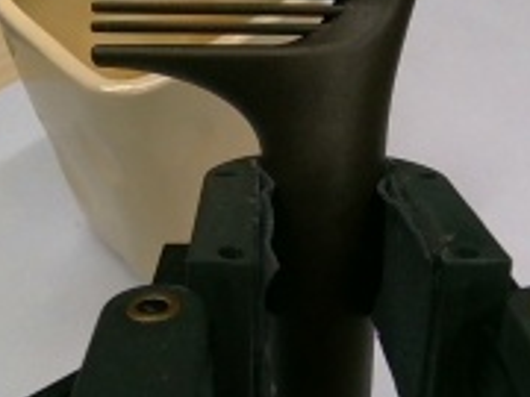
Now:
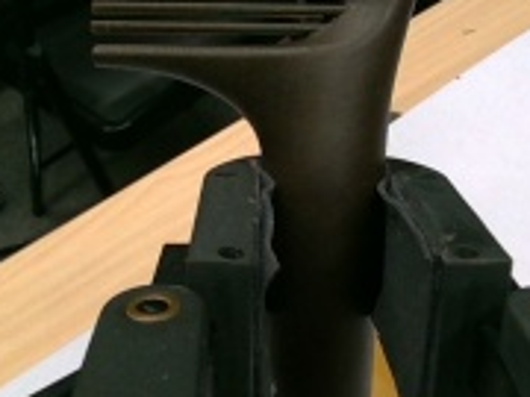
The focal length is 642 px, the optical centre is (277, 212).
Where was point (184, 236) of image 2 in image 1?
[60, 48]
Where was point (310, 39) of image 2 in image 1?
moved
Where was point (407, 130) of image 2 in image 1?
out of view
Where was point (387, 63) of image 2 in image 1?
on the gripper
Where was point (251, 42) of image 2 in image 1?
moved
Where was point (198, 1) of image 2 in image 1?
moved
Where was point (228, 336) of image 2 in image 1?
on the gripper
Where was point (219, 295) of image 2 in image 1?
on the gripper
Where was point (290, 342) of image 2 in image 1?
on the gripper
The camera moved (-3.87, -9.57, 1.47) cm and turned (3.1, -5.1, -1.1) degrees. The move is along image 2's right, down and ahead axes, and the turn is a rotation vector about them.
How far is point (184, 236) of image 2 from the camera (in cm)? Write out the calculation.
In image 1: (60, 48)
Lens distortion: small
Without the rotation = (60, 48) rotated by (-3.1, 5.1, 1.1) degrees = (127, 85)
Disparity in y = 85 − 236 = -151 px
Pixels from centre = 85 − 212 = -127 px
Depth = (focal length × move down − pixels from centre × move ahead) ÷ disparity = (642 × (-9.57) − (-127) × 1.47) ÷ (-151) = (-6143.94 − (-186.69)) ÷ (-151) = -5957.25 ÷ (-151) = 39.5 cm
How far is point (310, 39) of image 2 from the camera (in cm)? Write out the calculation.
In image 1: it moved, so can't triangulate
Estimated depth ≈ 9.4 cm
